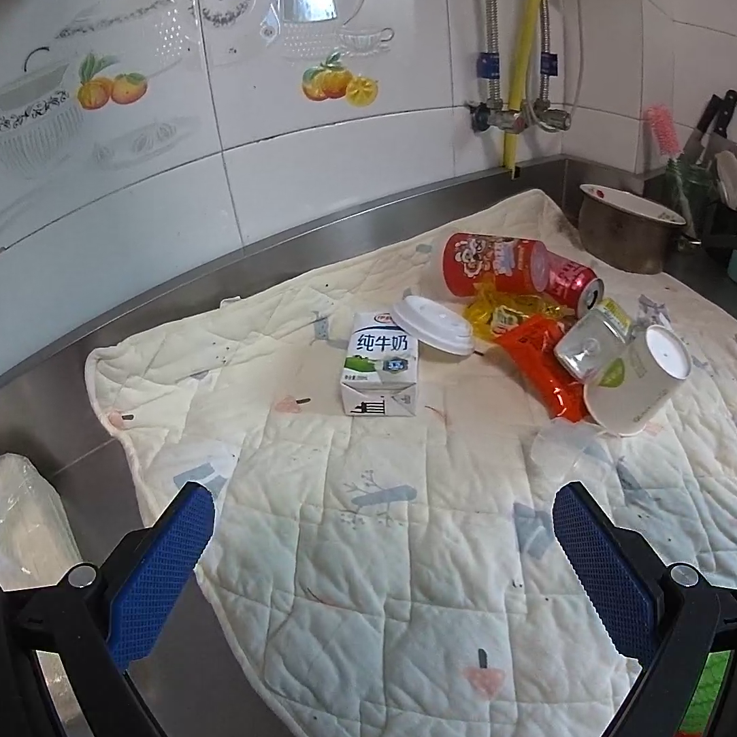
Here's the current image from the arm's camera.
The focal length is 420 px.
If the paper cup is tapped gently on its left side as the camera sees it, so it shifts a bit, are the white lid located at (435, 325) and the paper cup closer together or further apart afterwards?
further apart
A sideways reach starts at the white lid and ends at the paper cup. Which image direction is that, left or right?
right
